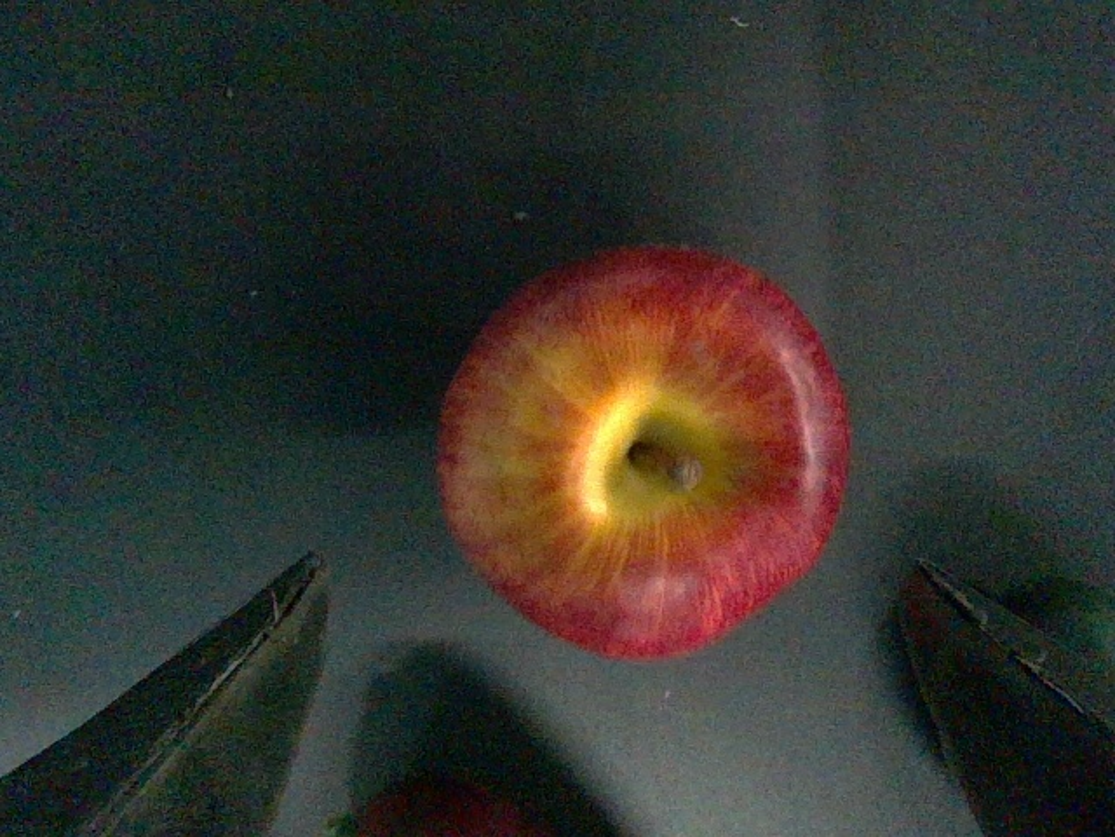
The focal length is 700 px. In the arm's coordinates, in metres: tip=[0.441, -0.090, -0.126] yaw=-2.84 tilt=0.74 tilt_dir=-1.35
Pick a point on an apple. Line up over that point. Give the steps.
Apple: pixel (647, 450)
Going straight down, the gripper lands at: (602, 582)
Offset right in the image ≈ 0.007 m
Offset up in the image ≈ 0.021 m
Image right, in the arm's axes = (cos(yaw), sin(yaw)) = (cos(-2.84), sin(-2.84)) = (-0.955, -0.297)
Image up, in the arm's axes = (-sin(yaw), cos(yaw)) = (0.297, -0.955)
Move = offset right × image right + offset up × image up = 0.007 × (-0.955, -0.297) + 0.021 × (0.297, -0.955) = (0.000, -0.022) m
Goal = tip + move = (0.441, -0.090) + (0.000, -0.022) = (0.441, -0.112) m
Distance to move = √(0.000² + (-0.022)²) = 0.022 m
Lined up before the move (within 0.02 m)? 0.022 ≥ 0.02, so no
